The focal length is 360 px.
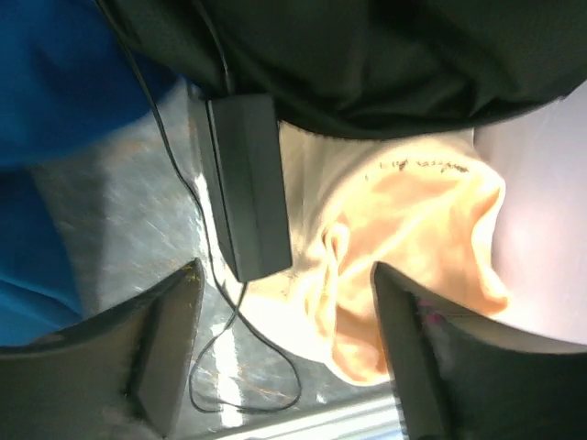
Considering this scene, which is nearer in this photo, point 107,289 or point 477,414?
point 477,414

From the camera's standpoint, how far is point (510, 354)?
2.24 inches

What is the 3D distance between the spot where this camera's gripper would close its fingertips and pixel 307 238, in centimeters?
9.8

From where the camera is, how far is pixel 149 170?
0.241 meters

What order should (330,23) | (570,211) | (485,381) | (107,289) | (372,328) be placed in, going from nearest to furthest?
(485,381) → (330,23) → (570,211) → (107,289) → (372,328)

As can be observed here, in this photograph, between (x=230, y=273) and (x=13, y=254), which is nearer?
(x=13, y=254)

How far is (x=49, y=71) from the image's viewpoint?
6.00 inches

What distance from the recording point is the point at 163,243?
0.859 ft

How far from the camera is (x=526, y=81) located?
0.163 metres

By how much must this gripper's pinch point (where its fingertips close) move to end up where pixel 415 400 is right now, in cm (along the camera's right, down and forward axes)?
(3.7, 2.9, -5.0)

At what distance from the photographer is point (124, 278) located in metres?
0.263

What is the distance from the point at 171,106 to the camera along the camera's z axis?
0.754 feet

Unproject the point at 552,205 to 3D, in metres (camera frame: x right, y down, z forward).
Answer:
(0.176, -0.010, 0.240)

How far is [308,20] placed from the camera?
15.0 centimetres

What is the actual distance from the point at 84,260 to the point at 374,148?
215 millimetres

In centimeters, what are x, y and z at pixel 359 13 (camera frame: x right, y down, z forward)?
(3.0, -9.1, 15.6)

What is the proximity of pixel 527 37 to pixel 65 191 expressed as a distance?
0.872 ft

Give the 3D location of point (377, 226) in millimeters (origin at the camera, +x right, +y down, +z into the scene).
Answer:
(63, 4, 262)

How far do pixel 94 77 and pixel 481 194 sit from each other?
25.6 centimetres

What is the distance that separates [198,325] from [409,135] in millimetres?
218

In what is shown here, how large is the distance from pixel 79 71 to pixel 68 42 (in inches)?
0.46

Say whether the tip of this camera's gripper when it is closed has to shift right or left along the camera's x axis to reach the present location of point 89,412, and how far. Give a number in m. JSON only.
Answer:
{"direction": "left", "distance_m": 0.036}

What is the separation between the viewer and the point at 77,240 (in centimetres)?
24.5

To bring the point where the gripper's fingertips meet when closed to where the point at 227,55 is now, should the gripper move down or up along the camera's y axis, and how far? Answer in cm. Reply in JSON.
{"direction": "up", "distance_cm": 9.3}

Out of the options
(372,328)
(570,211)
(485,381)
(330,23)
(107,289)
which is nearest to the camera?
(485,381)

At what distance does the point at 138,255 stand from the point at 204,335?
90 mm

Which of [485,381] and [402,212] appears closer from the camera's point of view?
[485,381]
